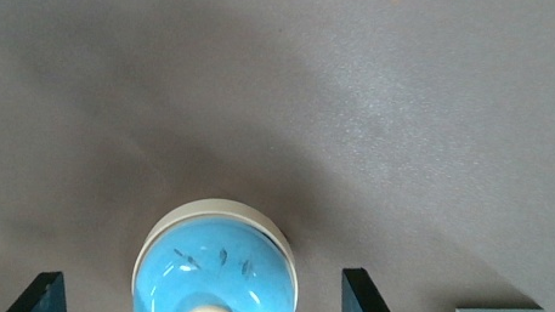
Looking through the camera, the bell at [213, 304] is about 15 centimetres away.
